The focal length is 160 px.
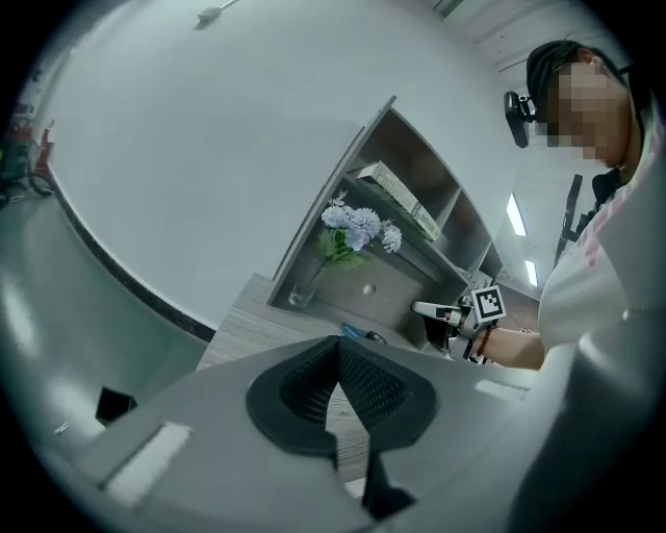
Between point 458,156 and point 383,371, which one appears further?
point 458,156

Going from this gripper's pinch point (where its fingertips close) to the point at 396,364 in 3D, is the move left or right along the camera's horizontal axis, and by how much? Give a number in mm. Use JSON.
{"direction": "right", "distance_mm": 21}

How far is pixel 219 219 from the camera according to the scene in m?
0.43

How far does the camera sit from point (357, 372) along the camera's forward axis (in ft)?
0.27

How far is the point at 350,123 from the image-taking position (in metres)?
0.41

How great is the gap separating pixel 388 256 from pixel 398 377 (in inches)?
20.32

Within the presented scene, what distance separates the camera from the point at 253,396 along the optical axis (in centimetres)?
4.1

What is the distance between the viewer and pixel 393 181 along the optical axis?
0.27 meters

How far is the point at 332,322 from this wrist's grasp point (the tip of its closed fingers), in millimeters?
354

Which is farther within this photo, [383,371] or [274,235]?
[274,235]

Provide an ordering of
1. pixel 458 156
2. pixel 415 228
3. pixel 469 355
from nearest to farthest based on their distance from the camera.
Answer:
pixel 469 355 < pixel 415 228 < pixel 458 156

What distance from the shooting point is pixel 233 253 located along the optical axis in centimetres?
46.1

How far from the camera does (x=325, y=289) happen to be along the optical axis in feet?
1.70

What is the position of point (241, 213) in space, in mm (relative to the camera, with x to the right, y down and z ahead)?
(-294, -146, 437)

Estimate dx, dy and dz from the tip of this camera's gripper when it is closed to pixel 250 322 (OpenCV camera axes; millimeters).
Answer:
(-170, 63, 154)

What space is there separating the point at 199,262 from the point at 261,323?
38.8cm

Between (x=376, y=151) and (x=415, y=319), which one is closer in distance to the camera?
(x=376, y=151)

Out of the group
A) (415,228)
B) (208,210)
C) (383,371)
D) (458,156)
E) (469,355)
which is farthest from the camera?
(458,156)

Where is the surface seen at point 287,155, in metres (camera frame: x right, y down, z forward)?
(-0.148, -0.322, 0.417)

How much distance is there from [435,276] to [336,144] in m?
0.63

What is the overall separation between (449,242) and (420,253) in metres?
0.18

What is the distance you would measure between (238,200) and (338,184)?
0.33 metres

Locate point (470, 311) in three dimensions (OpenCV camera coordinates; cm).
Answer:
(25.7, 9.8, 23.7)

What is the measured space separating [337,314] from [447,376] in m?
0.47

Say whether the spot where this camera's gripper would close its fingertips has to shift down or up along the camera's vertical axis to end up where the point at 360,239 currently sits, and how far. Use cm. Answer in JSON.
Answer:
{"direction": "up", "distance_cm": 9.1}

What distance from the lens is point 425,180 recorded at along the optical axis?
454 mm

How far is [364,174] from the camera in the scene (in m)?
0.28
